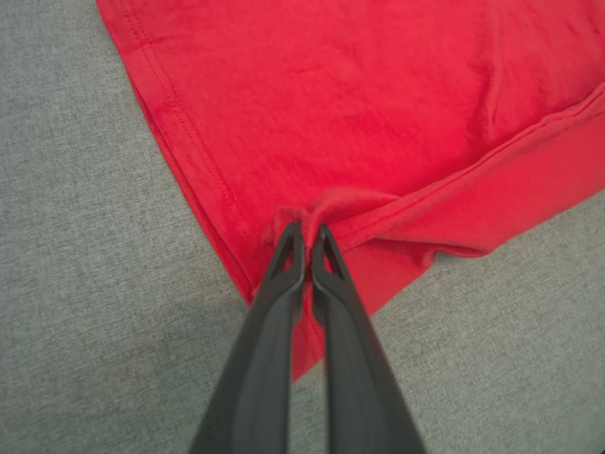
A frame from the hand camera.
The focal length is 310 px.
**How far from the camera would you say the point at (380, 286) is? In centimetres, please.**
15.9 cm.

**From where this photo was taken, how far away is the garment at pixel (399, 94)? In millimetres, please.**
181 mm.

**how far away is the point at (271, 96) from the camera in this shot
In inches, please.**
6.5 in.

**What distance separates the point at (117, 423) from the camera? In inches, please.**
4.9 in.

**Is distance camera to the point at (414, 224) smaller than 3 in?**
No.

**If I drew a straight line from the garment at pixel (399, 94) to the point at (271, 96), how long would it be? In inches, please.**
3.0 in.

